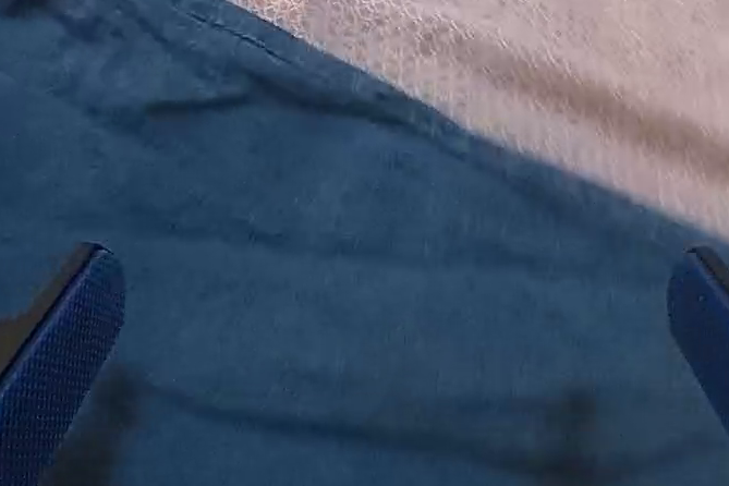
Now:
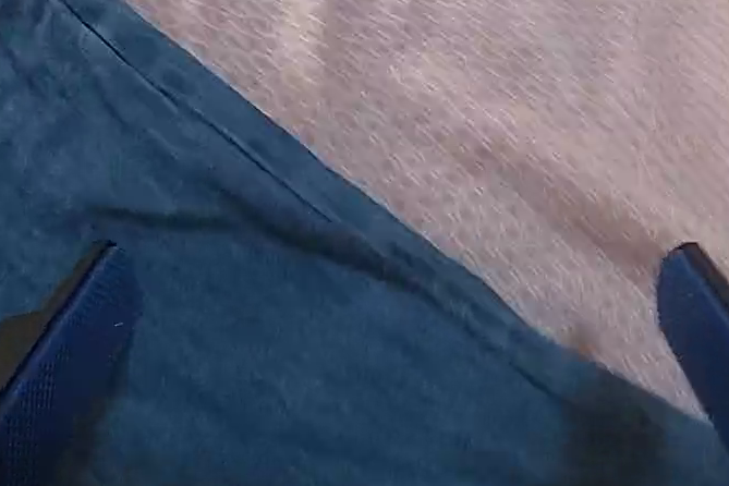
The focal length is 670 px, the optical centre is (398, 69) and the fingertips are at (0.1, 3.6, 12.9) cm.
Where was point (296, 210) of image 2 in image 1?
[305, 80]
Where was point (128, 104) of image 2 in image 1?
[168, 27]
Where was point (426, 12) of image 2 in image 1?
out of view
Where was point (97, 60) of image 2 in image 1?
[140, 1]
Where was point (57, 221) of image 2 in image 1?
[128, 122]
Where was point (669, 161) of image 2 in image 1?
[571, 31]
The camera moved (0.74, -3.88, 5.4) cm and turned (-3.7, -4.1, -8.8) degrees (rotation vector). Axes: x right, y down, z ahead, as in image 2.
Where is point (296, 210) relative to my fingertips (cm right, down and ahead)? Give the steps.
Same point in image 1: (305, 80)
Lens distortion: small
With the camera's turn undone = (305, 80) rotated by (3.7, 4.1, 8.8) degrees = (356, 26)
Disparity in y = 26 - 210 = -184 px
Pixels from centre = 26 - 69 = -43 px
Depth = (focal length · move down - pixels from centre · move ahead) / disparity = (670 · (-3.88) - (-43) · 5.4) / (-184) = (-2599.6 - (-232.2)) / (-184) = -2367.4 / (-184) = 12.9 cm
Right of the camera = (x - centre x) · depth / focal length = (296 - 398) · 12.9 / 670 = -2.0 cm
Down from the camera = (y - centre y) · depth / focal length = (210 - 69) · 12.9 / 670 = 2.7 cm
From the fingertips = (right, down, depth) - fingertips = (-2.0, 2.7, 12.9) - (0.1, 3.6, 12.9) = (-2.1, -0.9, 0.0) cm
Would the fingertips close on that exact spot? maybe
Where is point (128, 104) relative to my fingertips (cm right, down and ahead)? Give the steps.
Same point in image 1: (168, 27)
Lens distortion: noticeable, but triangulation still works here
With the camera's turn undone = (168, 27) rotated by (3.7, 4.1, 8.8) degrees = (231, -46)
Disparity in y = -46 - 104 = -150 px
Pixels from centre = -46 - 69 = -115 px
Depth = (focal length · move down - pixels from centre · move ahead) / disparity = (670 · (-3.88) - (-115) · 5.4) / (-150) = (-2599.6 - (-621)) / (-150) = -1978.6 / (-150) = 13.2 cm
Right of the camera ≈ -5.7 cm
Down from the camera ≈ 0.7 cm
From the fingertips = (right, down, depth) - fingertips = (-5.7, 0.7, 13.2) - (0.1, 3.6, 12.9) = (-5.8, -2.9, 0.3) cm
Would the fingertips close on that exact spot? no
